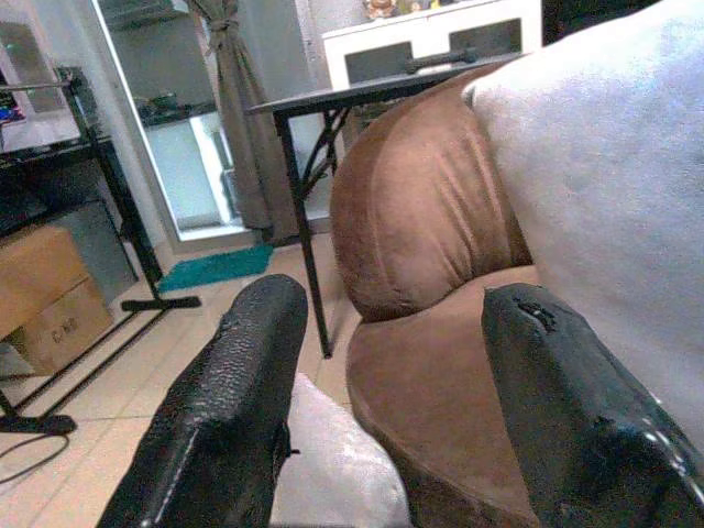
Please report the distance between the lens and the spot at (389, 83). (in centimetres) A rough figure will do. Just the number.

94

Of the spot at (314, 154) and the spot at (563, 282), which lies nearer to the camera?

spot at (563, 282)

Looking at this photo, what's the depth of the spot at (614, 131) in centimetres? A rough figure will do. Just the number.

30

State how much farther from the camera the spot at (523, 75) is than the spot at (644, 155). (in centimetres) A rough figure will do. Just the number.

8

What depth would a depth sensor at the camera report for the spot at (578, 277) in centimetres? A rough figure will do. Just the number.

34

